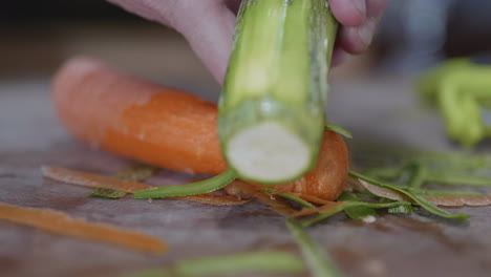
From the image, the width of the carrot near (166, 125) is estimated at 3.6 cm.
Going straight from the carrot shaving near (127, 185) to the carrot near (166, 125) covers 4.1 cm.
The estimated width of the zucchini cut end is 3.1 cm.
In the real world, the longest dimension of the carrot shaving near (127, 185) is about 9.3 cm.
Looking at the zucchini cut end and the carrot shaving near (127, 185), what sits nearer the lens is the zucchini cut end.
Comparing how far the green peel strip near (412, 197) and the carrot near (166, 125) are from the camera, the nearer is the green peel strip.
